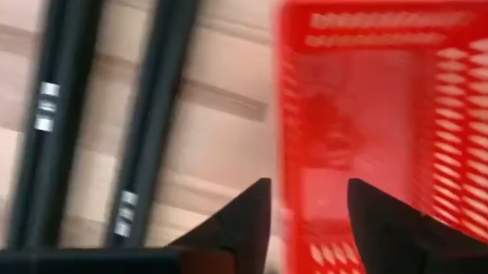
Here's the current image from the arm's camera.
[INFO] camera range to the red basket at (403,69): 7 inches.
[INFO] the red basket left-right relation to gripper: Right.
